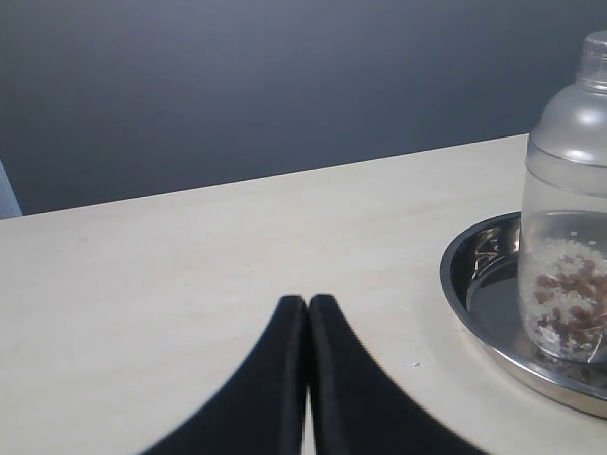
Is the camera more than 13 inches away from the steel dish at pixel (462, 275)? Yes
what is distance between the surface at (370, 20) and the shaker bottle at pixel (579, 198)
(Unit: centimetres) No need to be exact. 73 centimetres
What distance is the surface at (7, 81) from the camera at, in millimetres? 886 millimetres
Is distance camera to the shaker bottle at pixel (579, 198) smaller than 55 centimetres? Yes
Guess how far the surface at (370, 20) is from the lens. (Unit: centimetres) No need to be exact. 93 centimetres
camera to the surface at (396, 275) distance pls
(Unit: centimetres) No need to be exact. 48 centimetres
